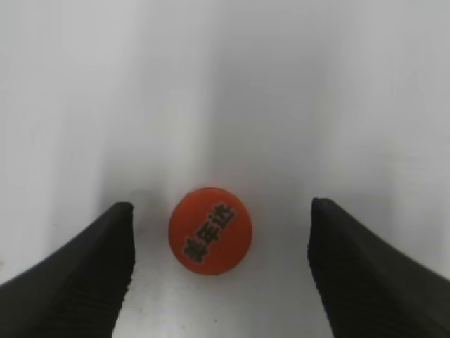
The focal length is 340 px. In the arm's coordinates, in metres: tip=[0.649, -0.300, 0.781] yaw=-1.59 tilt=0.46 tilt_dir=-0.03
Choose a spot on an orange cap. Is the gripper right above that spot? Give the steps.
Orange cap: pixel (209, 227)
Spot straight below the gripper: (223, 228)
Offset right in the picture ≈ -0.004 m
Offset up in the picture ≈ 0.001 m
Picture right, in the arm's axes = (cos(yaw), sin(yaw)) = (cos(-1.59), sin(-1.59)) = (-0.019, -1.000)
Picture up, in the arm's axes = (-sin(yaw), cos(yaw)) = (1.000, -0.019)
Move = offset right * picture right + offset up * picture up = -0.004 * (-0.019, -1.000) + 0.001 * (1.000, -0.019) = (0.001, 0.004) m
New position = tip + move = (0.649, -0.300) + (0.001, 0.004) = (0.650, -0.296) m
Length of the move = sqrt(0.001^2 + 0.004^2) = 0.004 m
Lined up (within 0.02 m)? 0.004 < 0.02, so yes
